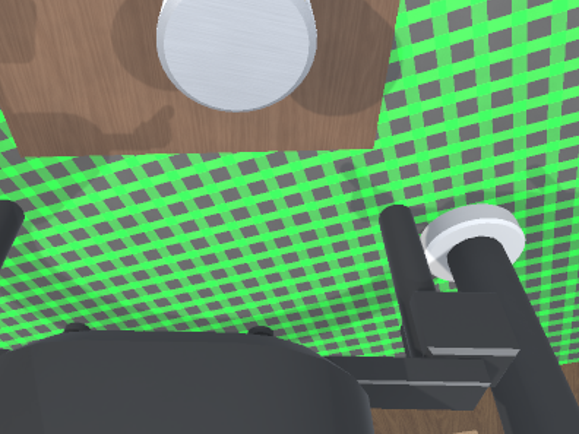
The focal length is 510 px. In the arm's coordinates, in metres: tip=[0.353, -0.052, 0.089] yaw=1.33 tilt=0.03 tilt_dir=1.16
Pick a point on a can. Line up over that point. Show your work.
Can: at (236, 10)
Where the gripper would land: (214, 38)
Offset right in the picture ≈ 0.010 m
Offset up in the picture ≈ 0.013 m
Picture right, in the arm's axes = (cos(yaw), sin(yaw)) = (cos(1.33), sin(1.33)) = (0.238, 0.971)
Picture up, in the arm's axes = (-sin(yaw), cos(yaw)) = (-0.971, 0.238)
Move = offset right × picture right + offset up × picture up = 0.010 × (0.238, 0.971) + 0.013 × (-0.971, 0.238) = (-0.010, 0.013) m
New position = tip + move = (0.353, -0.052) + (-0.010, 0.013) = (0.343, -0.039) m
Distance to move = √((-0.010)² + 0.013²) = 0.016 m
Lined up before moving (within 0.02 m)? 0.016 < 0.02, so yes
